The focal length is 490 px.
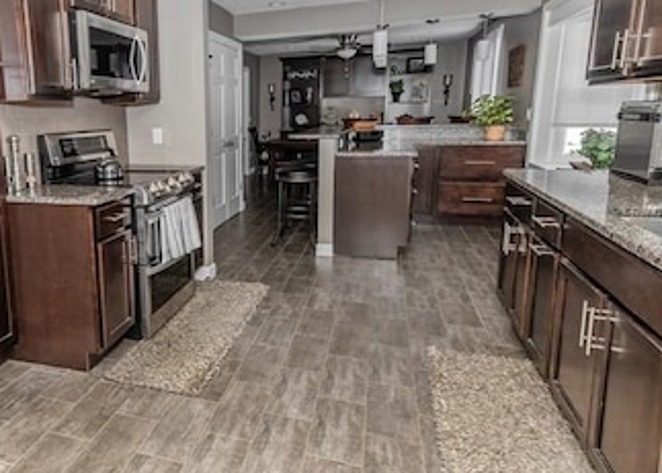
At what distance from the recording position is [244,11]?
554 cm

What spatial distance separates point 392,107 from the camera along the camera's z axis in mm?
9517

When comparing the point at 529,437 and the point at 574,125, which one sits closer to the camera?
the point at 529,437

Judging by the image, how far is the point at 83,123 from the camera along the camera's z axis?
9.80ft

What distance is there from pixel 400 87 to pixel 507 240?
18.7ft

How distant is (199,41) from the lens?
11.2 feet

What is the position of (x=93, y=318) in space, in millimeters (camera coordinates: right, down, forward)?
(-1217, 420, 2310)

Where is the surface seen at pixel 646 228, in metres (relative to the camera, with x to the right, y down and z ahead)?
(1.03, -0.04, 2.03)

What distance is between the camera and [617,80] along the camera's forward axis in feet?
9.02

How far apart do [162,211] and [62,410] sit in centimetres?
122

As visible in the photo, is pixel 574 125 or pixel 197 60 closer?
pixel 197 60

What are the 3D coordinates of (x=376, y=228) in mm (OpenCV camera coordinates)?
(329, -95, 4718)

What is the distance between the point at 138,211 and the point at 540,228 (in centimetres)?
201

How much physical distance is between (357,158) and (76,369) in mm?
3033

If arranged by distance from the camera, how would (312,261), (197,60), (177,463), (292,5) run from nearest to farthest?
(177,463) < (197,60) < (312,261) < (292,5)

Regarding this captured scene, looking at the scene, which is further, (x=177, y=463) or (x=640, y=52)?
(x=640, y=52)

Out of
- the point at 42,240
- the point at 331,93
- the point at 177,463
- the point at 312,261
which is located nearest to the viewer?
the point at 177,463

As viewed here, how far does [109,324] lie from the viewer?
8.01 ft

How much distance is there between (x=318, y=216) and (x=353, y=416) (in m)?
2.58

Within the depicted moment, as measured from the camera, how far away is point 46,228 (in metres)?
2.21

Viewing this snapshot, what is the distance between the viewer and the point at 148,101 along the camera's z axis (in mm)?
3350

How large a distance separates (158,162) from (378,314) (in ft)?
6.43

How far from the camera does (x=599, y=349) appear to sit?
1988 mm
